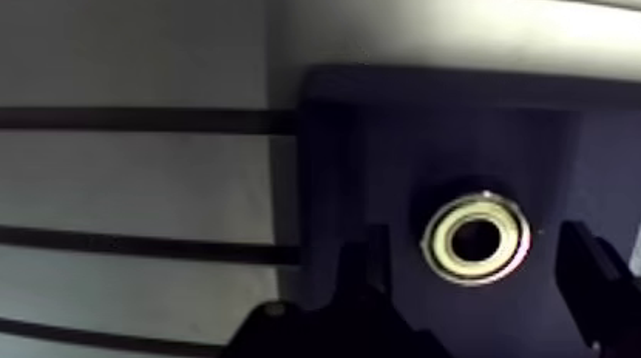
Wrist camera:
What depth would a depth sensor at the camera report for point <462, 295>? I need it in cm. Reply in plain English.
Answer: The camera is separated from point <462, 295> by 20.3 centimetres.
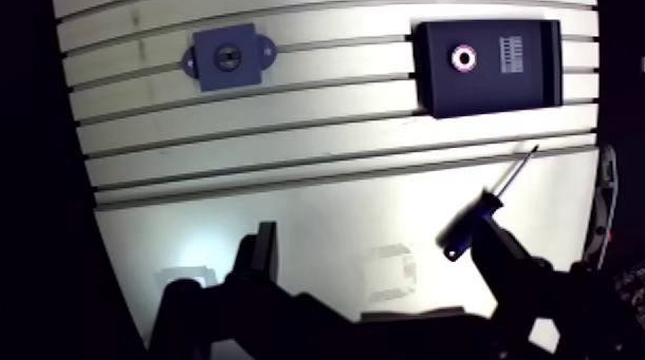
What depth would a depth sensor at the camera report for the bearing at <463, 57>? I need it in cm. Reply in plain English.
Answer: The camera is separated from the bearing at <463, 57> by 49.6 centimetres.
